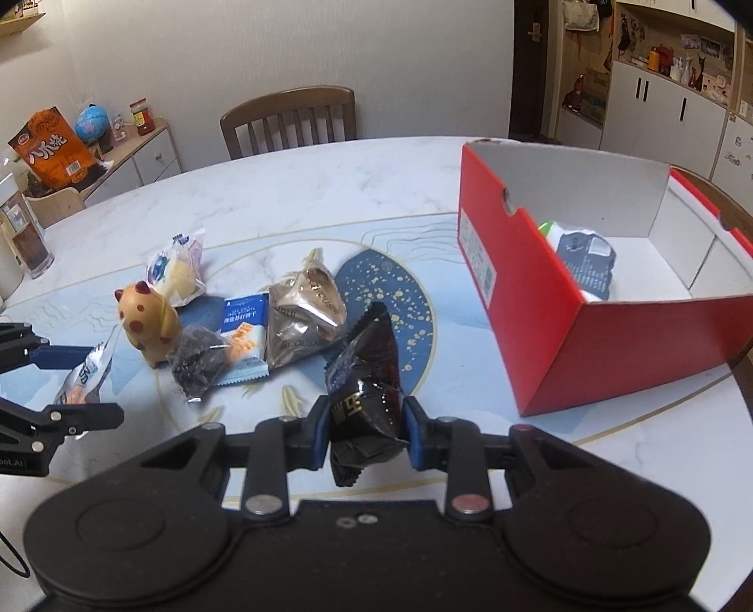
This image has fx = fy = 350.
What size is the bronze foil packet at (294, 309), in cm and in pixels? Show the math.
True size ≈ 6.0 cm
Opposite edges: (283, 281), (313, 353)
Size in the image = √((313 - 283)² + (353 - 281)²) = 78 px
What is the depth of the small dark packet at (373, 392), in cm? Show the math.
True size ≈ 2.8 cm
Opposite edges: (329, 397), (400, 390)
Size in the image = √((400 - 329)² + (397 - 390)²) = 71 px
Depth = focal length · true size / size in the image = 350 · 2.8 / 71 = 13.8 cm
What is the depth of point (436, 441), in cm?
10.1
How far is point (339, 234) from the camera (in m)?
0.380
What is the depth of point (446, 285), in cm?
31.1
